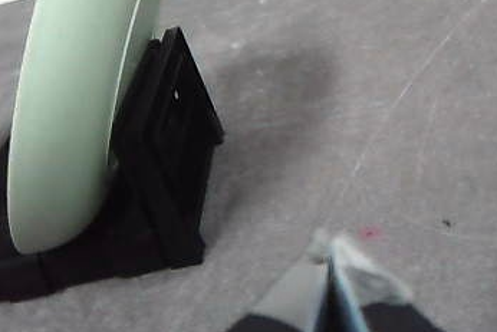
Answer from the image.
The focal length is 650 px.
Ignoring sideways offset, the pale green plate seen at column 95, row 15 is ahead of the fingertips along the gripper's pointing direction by 12 cm.
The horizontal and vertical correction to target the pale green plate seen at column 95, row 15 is 9 cm to the left and 3 cm up.
